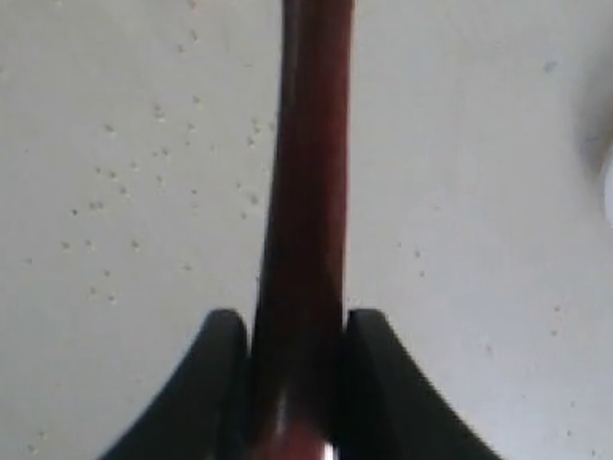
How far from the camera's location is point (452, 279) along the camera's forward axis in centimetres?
30.3

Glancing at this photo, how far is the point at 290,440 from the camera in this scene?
11.0 cm

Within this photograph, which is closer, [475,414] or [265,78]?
[265,78]

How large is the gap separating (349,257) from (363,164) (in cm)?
3.7

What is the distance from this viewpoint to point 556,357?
343 millimetres

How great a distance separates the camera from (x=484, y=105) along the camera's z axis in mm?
267

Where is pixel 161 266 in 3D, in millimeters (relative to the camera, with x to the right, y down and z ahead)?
(-48, 12, 264)

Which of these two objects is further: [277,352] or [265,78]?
[265,78]

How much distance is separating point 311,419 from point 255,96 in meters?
0.148

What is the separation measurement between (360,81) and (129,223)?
87 millimetres

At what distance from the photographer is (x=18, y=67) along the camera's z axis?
0.710ft

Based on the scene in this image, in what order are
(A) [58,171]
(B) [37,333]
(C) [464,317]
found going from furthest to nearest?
(C) [464,317], (B) [37,333], (A) [58,171]

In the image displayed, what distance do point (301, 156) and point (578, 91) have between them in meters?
0.199

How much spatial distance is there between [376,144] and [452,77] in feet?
0.110

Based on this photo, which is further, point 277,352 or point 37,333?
point 37,333

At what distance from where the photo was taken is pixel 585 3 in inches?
10.12

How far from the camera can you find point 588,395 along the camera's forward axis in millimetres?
361

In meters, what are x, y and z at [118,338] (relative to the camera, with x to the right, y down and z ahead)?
(-0.065, 0.037, 0.274)

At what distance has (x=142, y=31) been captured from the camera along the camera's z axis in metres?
0.221

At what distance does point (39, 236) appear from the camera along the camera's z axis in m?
0.245

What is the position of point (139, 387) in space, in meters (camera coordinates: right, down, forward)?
(-0.060, 0.056, 0.287)

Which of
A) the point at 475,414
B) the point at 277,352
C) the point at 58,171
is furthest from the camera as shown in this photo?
the point at 475,414

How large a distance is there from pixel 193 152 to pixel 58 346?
0.083m
